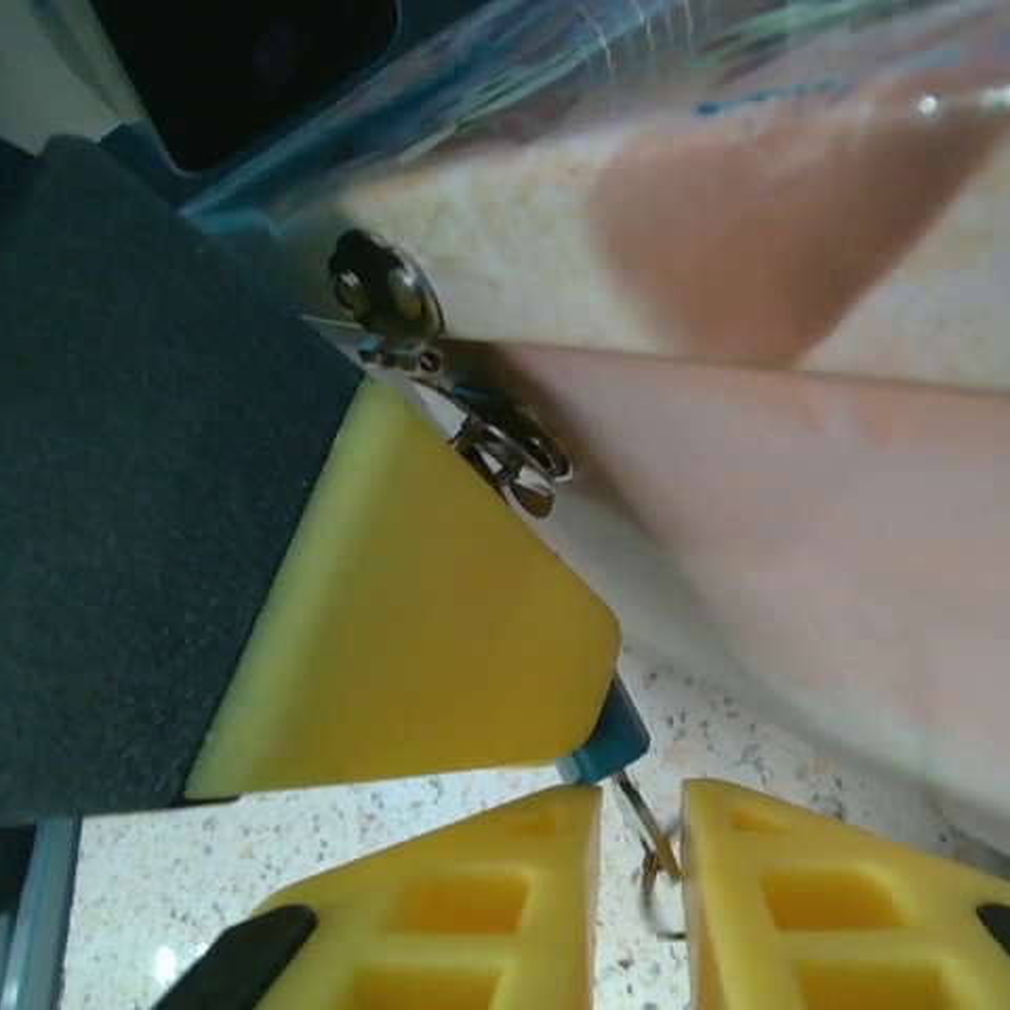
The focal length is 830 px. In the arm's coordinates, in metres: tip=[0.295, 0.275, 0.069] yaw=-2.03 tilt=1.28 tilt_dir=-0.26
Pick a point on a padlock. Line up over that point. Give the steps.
Padlock: pixel (609, 731)
Going straight down, the gripper lands at: (638, 819)
Gap right in the picture ≈ 0.003 m
Gap up in the picture ≈ 0.005 m
Picture right, in the arm's axes = (cos(yaw), sin(yaw)) = (cos(-2.03), sin(-2.03)) = (-0.443, -0.896)
Picture up, in the arm's axes = (-sin(yaw), cos(yaw)) = (0.896, -0.443)
Move = gap right × picture right + gap up × picture up = 0.003 × (-0.443, -0.896) + 0.005 × (0.896, -0.443) = (0.003, -0.005) m
Target = tip + move = (0.295, 0.275) + (0.003, -0.005) = (0.298, 0.270) m
Distance to move = √(0.003² + (-0.005)²) = 0.006 m
Already lined up (within 0.02 m)? 0.006 < 0.02, so yes
